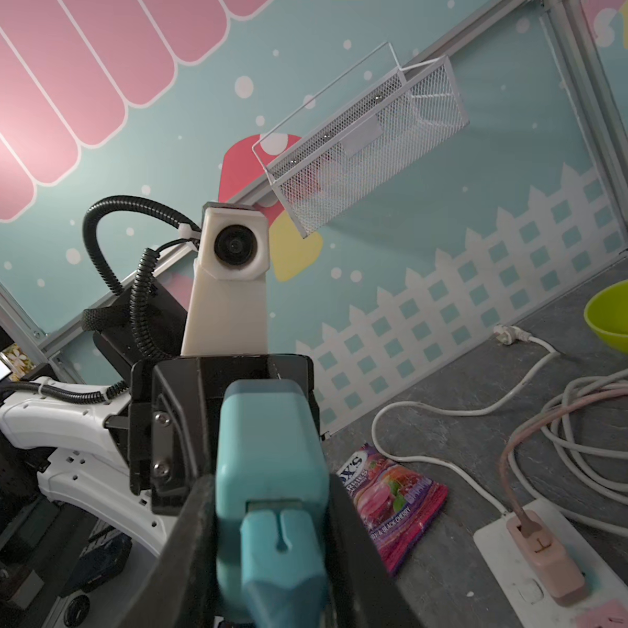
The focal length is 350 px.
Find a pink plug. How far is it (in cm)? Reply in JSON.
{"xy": [561, 576], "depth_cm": 26.1}
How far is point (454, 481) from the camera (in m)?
0.437
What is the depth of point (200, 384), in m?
0.153
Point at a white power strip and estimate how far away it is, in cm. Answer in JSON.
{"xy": [610, 609], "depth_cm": 25.6}
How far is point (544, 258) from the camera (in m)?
0.636
